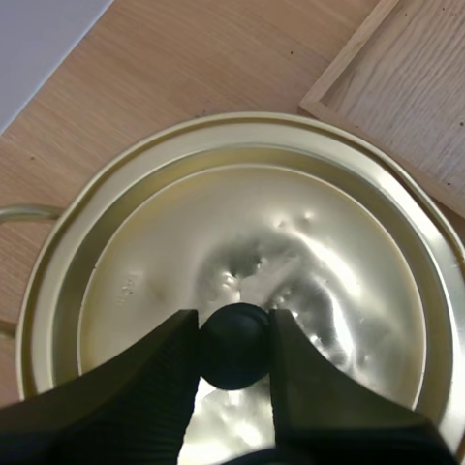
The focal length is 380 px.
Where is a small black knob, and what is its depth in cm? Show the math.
Pixel: (233, 347)
Opposite edges: (234, 303), (234, 389)
Size in the image = 389 - 303 = 86 px
Real size ≈ 2.7 cm
Depth = focal length · real size / size in the image = 380 · 2.7 / 86 = 11.9 cm
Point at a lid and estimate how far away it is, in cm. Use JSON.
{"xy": [248, 233], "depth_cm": 14.5}
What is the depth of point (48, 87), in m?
0.238
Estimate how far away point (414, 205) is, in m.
0.137
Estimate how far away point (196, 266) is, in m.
0.145
